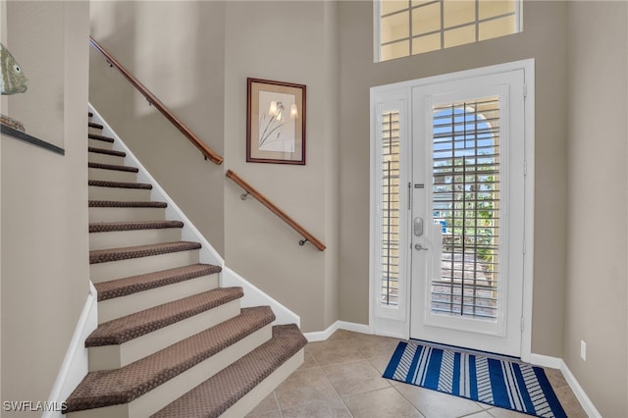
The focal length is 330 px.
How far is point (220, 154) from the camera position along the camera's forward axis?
2.73m

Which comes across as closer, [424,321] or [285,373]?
[285,373]

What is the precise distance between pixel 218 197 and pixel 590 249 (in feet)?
8.42

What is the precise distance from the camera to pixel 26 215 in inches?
45.6

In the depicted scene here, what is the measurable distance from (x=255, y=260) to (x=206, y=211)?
59cm

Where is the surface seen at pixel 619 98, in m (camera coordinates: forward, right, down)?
(1.63, 1.51, -0.54)

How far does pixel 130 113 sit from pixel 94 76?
789 mm

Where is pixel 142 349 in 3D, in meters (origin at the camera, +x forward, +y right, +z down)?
(1.78, -0.93, 0.76)

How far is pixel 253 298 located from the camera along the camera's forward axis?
2.76 meters

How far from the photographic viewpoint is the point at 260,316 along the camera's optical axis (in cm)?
251

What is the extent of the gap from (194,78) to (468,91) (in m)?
2.29

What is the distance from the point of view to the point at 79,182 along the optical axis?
1706 mm

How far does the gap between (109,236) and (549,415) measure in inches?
119

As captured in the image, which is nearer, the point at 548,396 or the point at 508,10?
the point at 548,396

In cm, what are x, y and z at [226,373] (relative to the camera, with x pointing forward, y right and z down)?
(202, -54, 100)

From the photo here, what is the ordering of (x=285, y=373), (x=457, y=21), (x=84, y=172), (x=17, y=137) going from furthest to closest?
(x=457, y=21), (x=285, y=373), (x=84, y=172), (x=17, y=137)

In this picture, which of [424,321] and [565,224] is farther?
[424,321]

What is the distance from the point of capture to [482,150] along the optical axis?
261 centimetres

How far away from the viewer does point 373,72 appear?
3.03 m

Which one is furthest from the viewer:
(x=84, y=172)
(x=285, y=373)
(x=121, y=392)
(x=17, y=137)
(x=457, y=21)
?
(x=457, y=21)

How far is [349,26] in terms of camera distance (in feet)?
10.3

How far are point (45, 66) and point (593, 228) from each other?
9.52ft

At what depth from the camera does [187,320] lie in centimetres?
207
